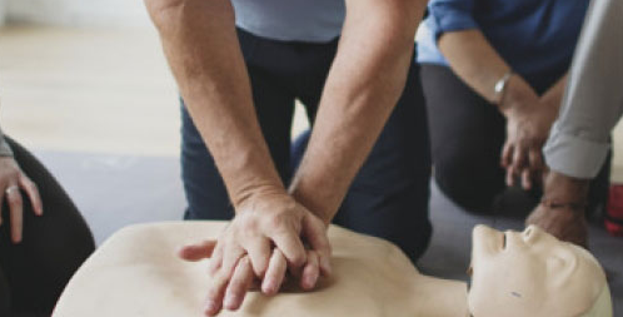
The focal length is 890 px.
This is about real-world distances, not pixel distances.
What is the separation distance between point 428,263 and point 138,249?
698 mm

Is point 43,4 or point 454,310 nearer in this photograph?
point 454,310

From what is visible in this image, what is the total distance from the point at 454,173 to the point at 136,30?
2442mm

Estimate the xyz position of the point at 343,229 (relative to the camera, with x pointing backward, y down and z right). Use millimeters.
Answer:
(-1465, 117, 52)

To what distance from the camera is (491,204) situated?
215 cm

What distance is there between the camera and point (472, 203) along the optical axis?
213cm

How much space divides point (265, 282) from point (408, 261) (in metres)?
0.31

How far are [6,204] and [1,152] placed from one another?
10 centimetres

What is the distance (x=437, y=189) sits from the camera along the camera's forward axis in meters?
2.26

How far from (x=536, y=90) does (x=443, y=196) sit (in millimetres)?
341

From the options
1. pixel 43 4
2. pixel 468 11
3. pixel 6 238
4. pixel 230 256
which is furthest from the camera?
pixel 43 4

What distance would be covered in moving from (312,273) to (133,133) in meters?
1.56

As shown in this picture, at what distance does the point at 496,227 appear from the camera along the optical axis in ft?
6.70

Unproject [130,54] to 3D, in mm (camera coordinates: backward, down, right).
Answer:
(-3744, -436, -760)

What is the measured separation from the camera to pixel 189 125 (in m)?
1.78

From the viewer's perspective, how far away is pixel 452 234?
2.01 m

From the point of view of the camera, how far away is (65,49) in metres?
3.78

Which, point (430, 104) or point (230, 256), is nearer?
point (230, 256)

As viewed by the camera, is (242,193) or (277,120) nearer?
(242,193)

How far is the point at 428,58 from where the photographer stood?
229cm

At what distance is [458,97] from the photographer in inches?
86.5

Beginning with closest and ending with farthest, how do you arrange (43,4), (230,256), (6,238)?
1. (230,256)
2. (6,238)
3. (43,4)

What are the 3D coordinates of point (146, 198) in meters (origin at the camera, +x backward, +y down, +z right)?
(-2.17, 0.10, -0.40)
